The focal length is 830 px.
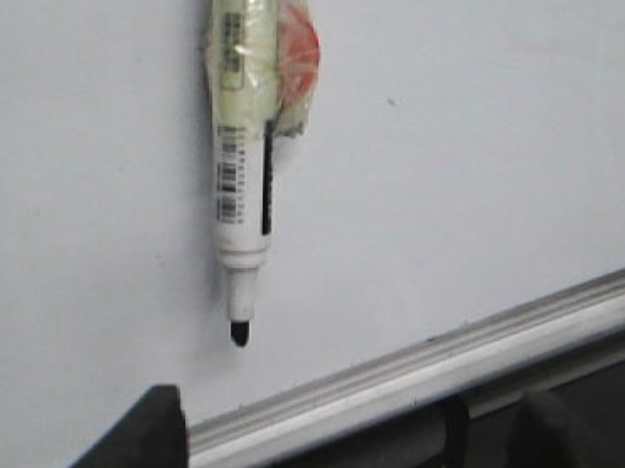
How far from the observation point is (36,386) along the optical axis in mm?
226

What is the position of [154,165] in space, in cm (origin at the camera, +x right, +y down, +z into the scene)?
(-4.1, -1.8, 21.9)

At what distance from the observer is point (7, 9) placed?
0.201 meters

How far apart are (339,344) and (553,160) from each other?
8.6cm

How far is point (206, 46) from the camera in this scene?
0.214 m

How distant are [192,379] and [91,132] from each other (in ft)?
0.246

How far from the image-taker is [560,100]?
24.7 centimetres

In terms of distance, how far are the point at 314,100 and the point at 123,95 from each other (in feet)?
0.165

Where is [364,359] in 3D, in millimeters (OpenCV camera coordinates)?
(16, 38, 253)

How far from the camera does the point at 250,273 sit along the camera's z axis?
21.1 centimetres

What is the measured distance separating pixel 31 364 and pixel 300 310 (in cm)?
7.3

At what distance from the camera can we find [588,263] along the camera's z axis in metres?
0.266

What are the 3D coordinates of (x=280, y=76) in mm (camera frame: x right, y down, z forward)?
(-8, -38, 201)

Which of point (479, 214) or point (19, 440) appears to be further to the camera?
point (479, 214)

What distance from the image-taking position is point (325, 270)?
0.791ft

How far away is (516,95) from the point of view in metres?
0.243

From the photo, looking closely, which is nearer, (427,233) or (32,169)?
(32,169)

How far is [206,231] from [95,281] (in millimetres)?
32

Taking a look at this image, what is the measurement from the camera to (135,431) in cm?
9.8

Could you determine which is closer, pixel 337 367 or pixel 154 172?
pixel 154 172
